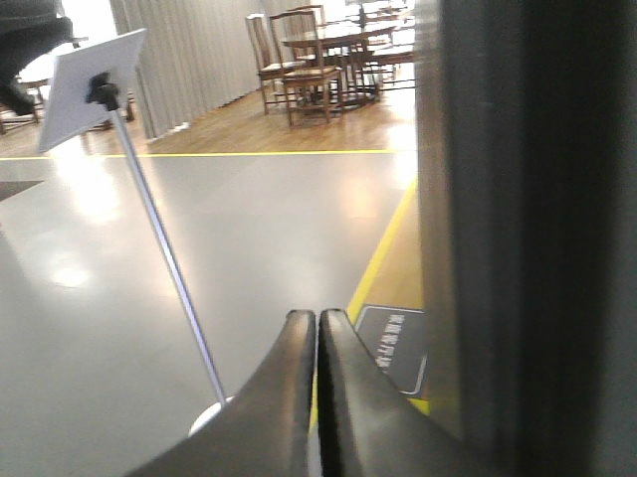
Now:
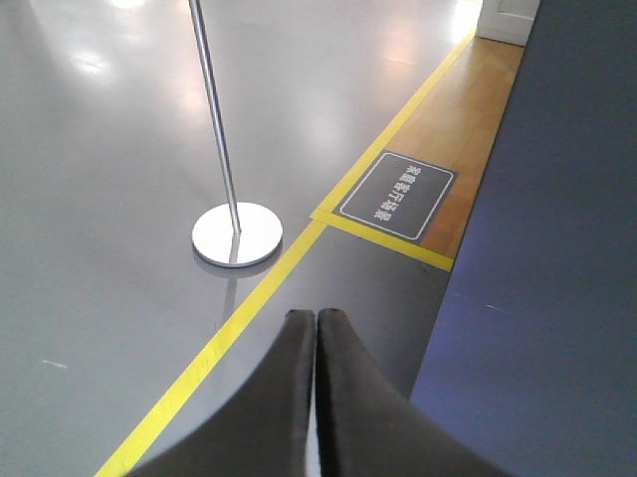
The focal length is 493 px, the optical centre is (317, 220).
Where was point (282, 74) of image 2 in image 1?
[253, 253]
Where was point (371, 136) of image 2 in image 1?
[349, 294]
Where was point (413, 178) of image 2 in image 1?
[398, 327]
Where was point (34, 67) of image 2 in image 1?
[15, 302]
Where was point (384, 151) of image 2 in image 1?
[365, 305]
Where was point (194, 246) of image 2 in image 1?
hidden
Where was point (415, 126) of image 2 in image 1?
[387, 274]
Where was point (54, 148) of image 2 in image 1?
[40, 383]
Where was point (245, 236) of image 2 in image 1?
hidden
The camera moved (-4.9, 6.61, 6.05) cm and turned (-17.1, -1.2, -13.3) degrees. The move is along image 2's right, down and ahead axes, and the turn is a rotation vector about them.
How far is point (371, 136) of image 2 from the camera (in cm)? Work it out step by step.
In image 1: (349, 294)
Lens distortion: small
Without the rotation = (349, 294) rotated by (17.1, 1.2, 13.3) degrees = (359, 154)
Parallax in y = 154 - 136 = 18 px
Pixels from centre = 154 - 220 = -66 px
Depth = (focal length * move down - pixels from centre * move ahead) / parallax = (493 * 6.61 - (-66) * 6.05) / 18 = (3258.73 - (-399.3)) / 18 = 3658.03 / 18 = 203.2 cm
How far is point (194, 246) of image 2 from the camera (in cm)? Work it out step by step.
In image 1: hidden, so can't triangulate
Depth by eye: about 149.5 cm
